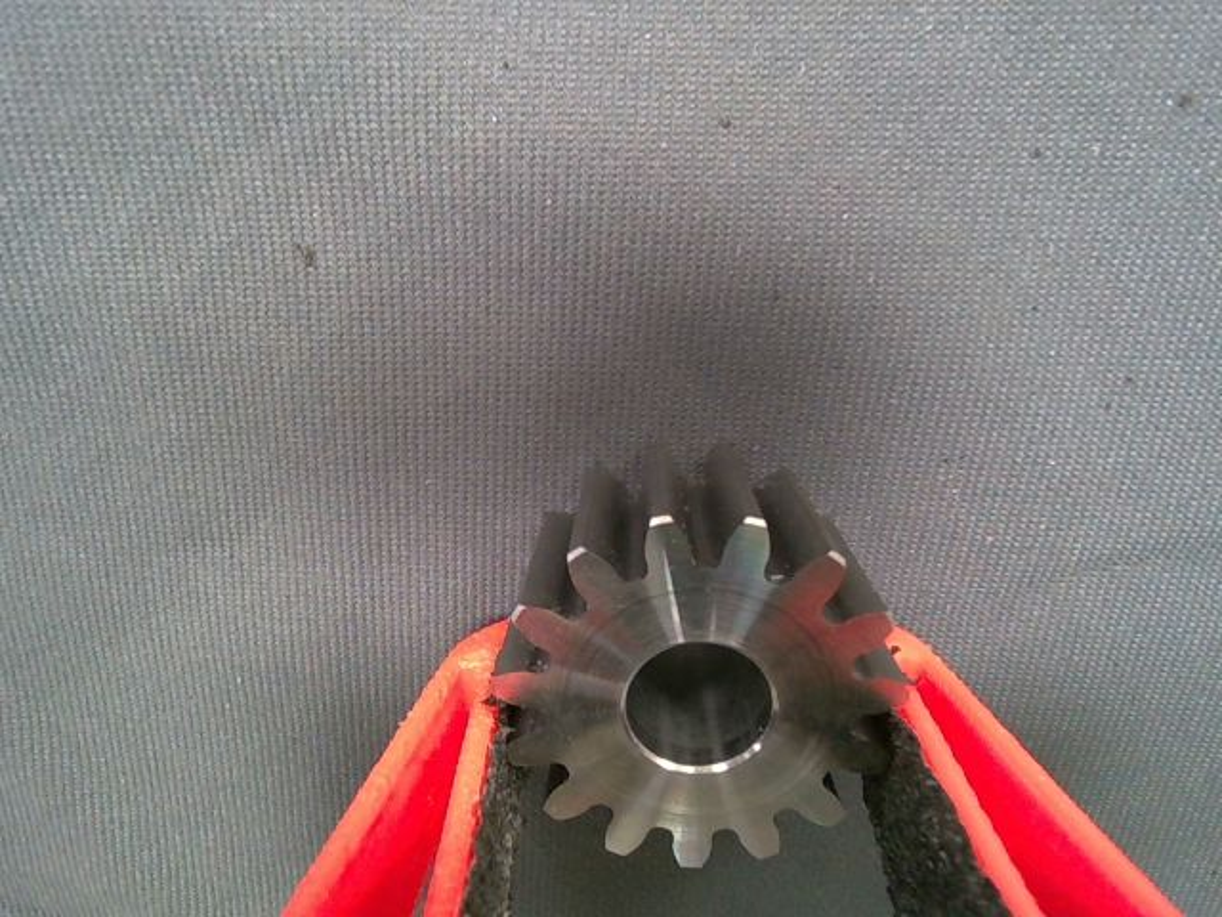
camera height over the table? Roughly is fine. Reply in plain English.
It's 0.09 m up.

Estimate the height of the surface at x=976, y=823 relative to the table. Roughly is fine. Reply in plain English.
It's 0.03 m up.

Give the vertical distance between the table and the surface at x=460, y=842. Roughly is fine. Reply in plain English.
It's 0.03 m up.

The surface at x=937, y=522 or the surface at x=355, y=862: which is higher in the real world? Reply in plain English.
The surface at x=355, y=862 is higher.

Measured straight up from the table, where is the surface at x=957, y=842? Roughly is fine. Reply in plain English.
Its height is 0.03 m.

